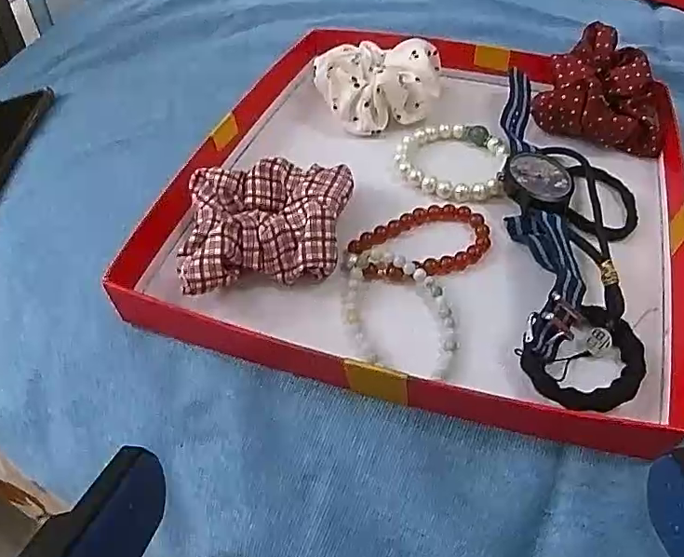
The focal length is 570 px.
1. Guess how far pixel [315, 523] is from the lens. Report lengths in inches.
8.3 in
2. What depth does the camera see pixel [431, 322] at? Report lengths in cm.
25.4 cm
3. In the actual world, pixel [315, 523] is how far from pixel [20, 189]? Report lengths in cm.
31.5 cm
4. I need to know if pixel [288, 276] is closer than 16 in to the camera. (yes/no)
yes
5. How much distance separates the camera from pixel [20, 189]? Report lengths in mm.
366 mm
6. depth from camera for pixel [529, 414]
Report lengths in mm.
204 mm
